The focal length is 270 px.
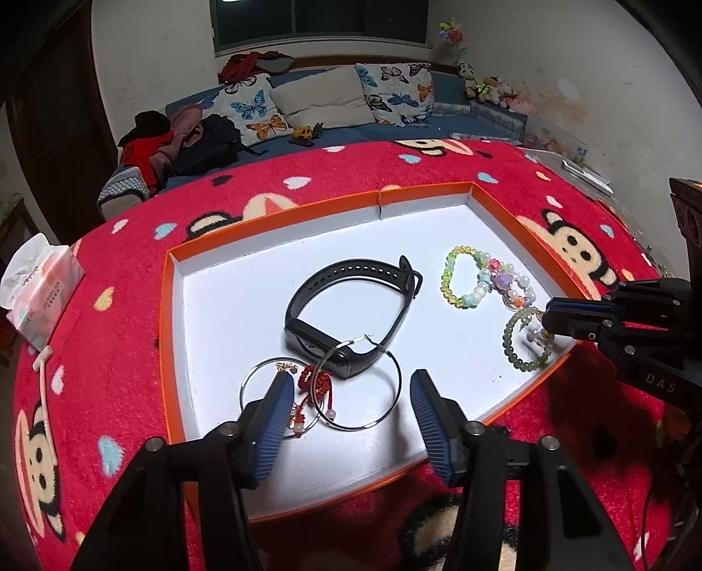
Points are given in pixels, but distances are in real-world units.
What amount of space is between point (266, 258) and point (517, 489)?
24.6 centimetres

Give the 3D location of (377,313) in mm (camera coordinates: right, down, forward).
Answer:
(18, 6, 182)

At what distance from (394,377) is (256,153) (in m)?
1.33

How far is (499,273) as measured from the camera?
19.8 centimetres

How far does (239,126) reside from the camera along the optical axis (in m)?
1.14

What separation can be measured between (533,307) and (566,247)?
142 mm

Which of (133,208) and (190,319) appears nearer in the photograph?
(190,319)

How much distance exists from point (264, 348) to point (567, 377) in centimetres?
22.7

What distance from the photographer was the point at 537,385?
122mm

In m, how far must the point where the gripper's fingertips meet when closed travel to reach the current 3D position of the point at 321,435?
0.04

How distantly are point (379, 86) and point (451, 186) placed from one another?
1.69 meters

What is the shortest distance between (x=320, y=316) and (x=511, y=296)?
151 millimetres

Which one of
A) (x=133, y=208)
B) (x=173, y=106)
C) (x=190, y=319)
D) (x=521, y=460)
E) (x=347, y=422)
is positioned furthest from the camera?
(x=173, y=106)

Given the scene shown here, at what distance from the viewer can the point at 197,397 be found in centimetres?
14.1

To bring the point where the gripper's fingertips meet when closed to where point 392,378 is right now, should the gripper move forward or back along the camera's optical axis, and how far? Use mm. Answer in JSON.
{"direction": "forward", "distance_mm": 26}

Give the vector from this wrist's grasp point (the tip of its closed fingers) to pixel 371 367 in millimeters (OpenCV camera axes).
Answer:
(12, 3, 29)

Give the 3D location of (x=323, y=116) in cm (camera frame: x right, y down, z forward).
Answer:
(-17.0, -111.7, 130.3)

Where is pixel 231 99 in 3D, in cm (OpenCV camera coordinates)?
(-68.2, -116.1, 107.4)

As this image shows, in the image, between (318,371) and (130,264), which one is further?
(130,264)

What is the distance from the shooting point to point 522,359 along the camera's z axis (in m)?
0.16

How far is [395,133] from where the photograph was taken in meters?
1.29

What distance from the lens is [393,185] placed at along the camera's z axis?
0.939 feet

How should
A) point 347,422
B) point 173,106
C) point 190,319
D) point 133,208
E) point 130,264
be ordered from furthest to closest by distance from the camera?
point 173,106 → point 133,208 → point 130,264 → point 190,319 → point 347,422

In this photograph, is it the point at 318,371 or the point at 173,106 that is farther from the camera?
the point at 173,106

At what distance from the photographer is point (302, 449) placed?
130 millimetres

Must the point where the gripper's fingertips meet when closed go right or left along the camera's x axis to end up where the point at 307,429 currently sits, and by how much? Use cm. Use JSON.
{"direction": "left", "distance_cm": 2.4}

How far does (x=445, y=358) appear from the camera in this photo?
0.541ft
